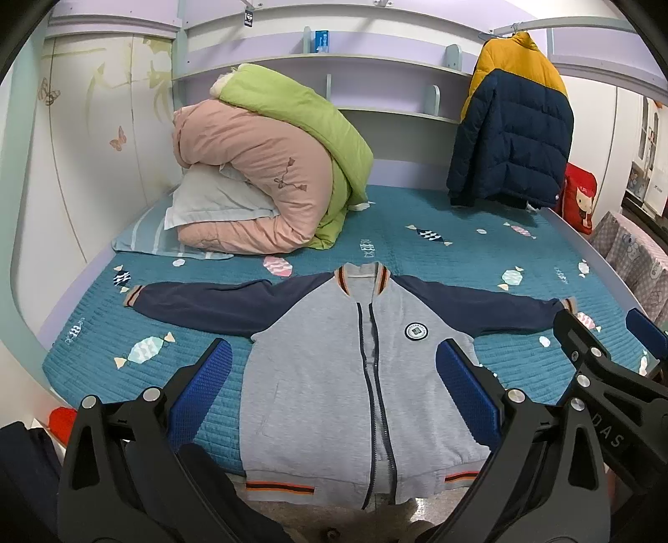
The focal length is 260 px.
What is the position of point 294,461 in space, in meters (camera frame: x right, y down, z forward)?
(-0.061, 0.290, 0.308)

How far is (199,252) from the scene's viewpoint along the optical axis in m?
0.728

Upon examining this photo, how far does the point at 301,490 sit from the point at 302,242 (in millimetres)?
586

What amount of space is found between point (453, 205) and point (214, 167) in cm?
102.2

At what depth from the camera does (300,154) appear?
63.3 centimetres

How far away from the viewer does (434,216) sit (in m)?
1.004

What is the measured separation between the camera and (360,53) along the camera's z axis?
0.830 meters

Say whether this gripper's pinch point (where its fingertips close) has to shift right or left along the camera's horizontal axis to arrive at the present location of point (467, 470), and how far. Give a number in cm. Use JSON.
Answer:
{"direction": "right", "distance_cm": 22.0}

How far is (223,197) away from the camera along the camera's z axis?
67.4 cm

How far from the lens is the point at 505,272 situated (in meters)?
0.715

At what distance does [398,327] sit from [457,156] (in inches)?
29.08

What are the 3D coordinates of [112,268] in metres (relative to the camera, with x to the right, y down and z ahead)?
(-0.747, -0.006, 0.627)

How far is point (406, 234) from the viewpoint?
2.858 ft

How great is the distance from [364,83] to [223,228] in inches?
34.28

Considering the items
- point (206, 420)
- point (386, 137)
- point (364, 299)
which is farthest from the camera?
point (386, 137)

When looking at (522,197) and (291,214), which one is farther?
(522,197)

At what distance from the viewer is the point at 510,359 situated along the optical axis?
457 mm

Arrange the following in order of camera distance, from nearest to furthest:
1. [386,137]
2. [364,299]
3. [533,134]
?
[364,299], [533,134], [386,137]

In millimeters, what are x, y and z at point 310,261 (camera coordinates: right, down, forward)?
(-67, -26, 730)

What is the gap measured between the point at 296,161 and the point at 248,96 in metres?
0.269

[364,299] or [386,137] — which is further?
[386,137]

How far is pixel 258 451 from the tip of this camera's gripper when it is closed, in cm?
32.7

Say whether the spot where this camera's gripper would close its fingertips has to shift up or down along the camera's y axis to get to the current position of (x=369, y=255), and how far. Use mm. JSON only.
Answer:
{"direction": "up", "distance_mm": 78}

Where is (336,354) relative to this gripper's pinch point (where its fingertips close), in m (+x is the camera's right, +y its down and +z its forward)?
(0.005, 0.129, 0.352)

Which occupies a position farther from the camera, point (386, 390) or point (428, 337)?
point (428, 337)

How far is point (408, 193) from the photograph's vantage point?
3.907 feet

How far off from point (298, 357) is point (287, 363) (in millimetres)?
25
